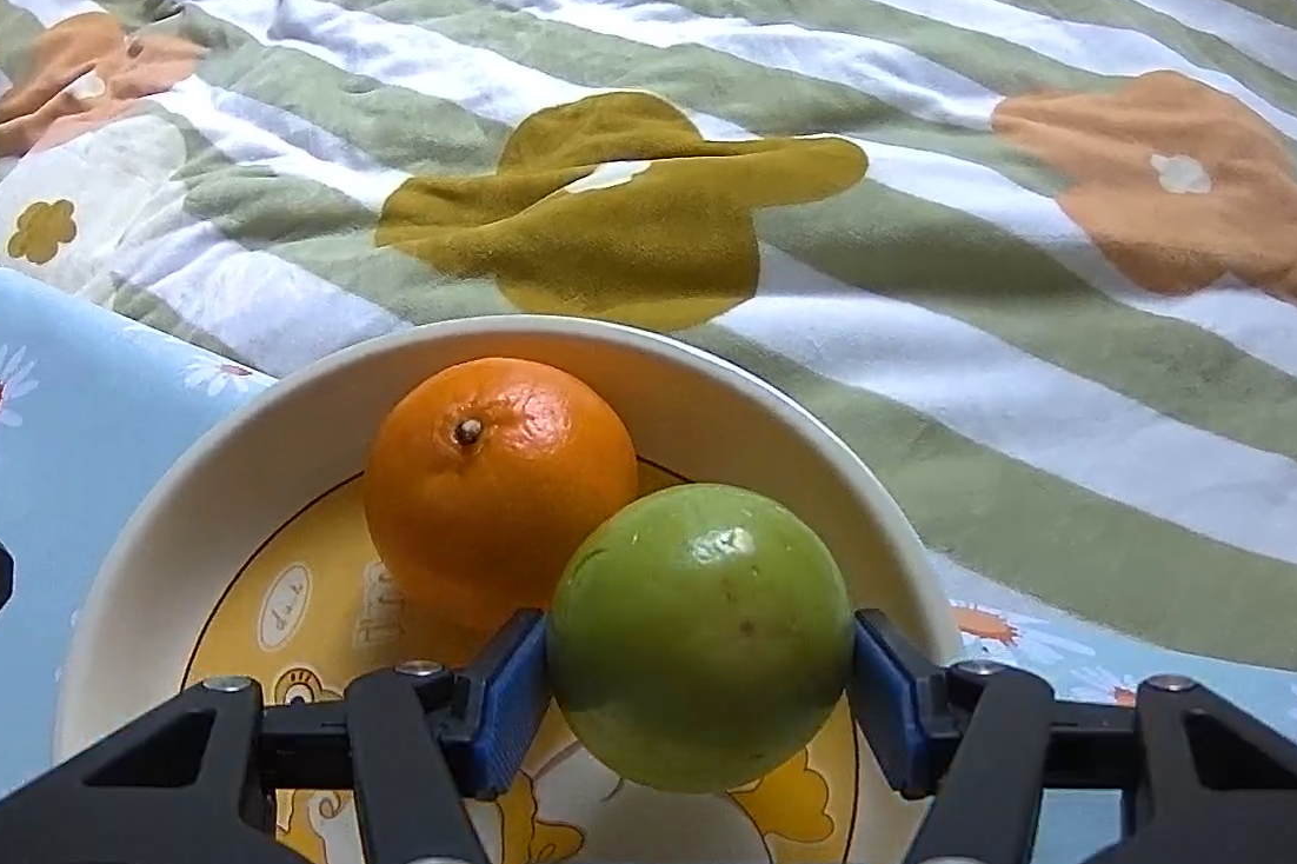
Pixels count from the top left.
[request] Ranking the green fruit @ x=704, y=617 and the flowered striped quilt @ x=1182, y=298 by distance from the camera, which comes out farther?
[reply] The flowered striped quilt.
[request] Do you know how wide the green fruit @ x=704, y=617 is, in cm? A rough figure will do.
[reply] 5 cm.
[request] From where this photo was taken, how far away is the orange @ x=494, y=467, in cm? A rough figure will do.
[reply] 17 cm.
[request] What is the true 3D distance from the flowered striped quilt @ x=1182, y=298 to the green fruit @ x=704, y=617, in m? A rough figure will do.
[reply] 0.50 m.
